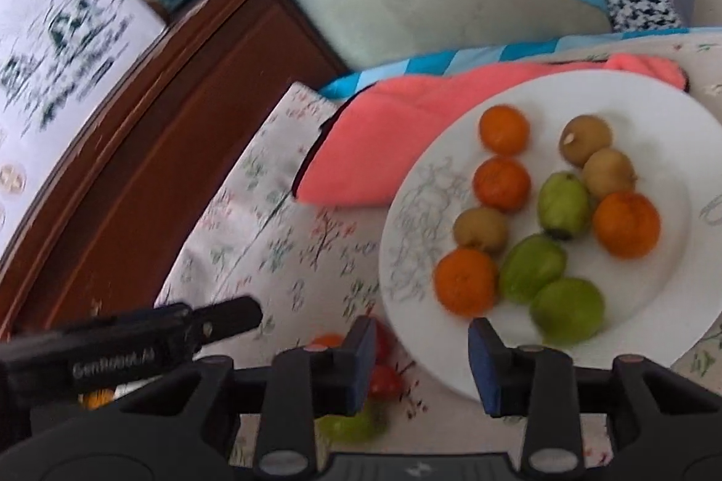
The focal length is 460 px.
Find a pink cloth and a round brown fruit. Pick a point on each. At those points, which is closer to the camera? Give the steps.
Pink cloth: pixel (391, 121), depth ≈ 34.0 cm
Round brown fruit: pixel (480, 226), depth ≈ 23.0 cm
Depths: 23.0 < 34.0
Closer: round brown fruit
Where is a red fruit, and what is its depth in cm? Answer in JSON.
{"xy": [384, 382], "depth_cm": 22.6}
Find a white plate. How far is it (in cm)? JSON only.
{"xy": [665, 299], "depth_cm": 17.9}
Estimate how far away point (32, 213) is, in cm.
30.4
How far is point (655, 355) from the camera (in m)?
0.16
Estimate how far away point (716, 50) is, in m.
0.25
